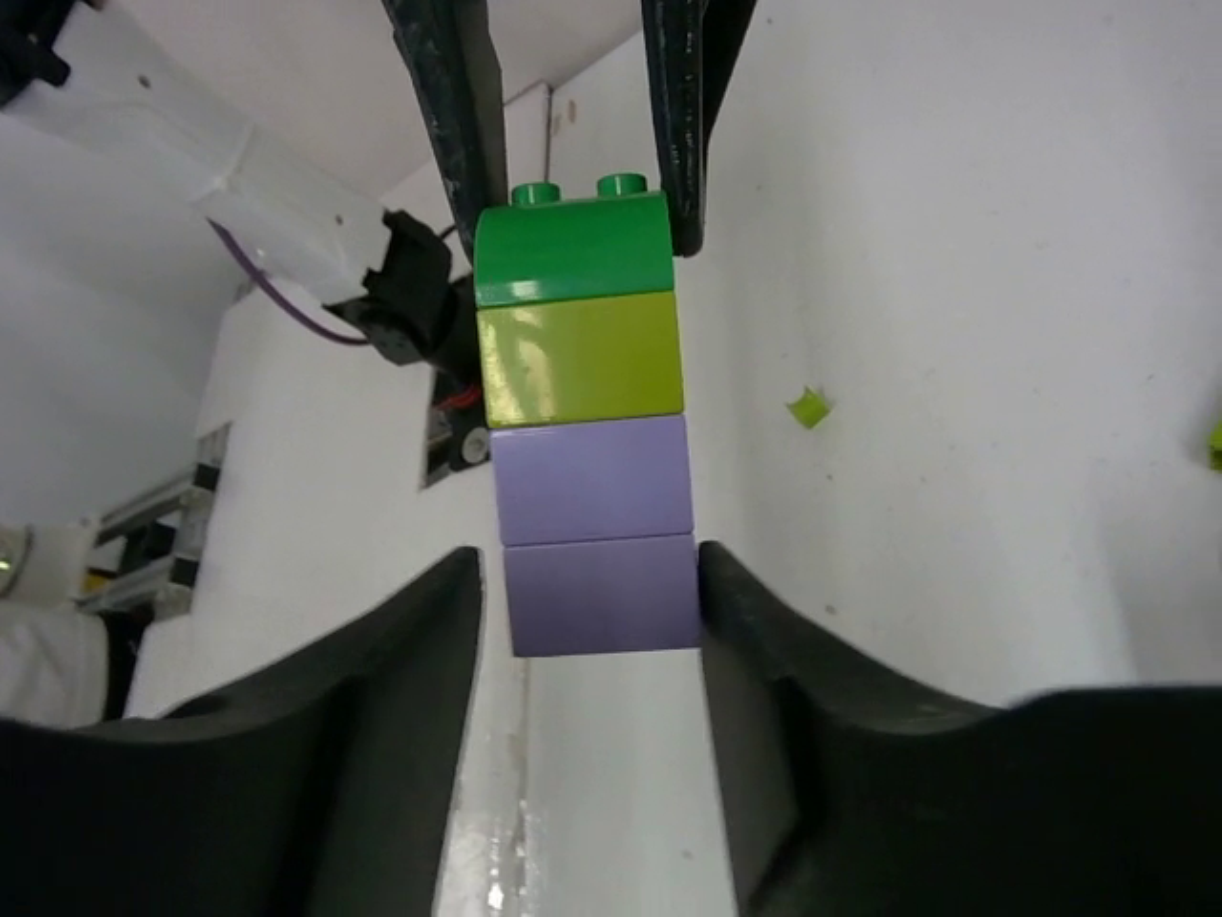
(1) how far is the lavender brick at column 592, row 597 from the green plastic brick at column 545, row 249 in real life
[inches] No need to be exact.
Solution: 2
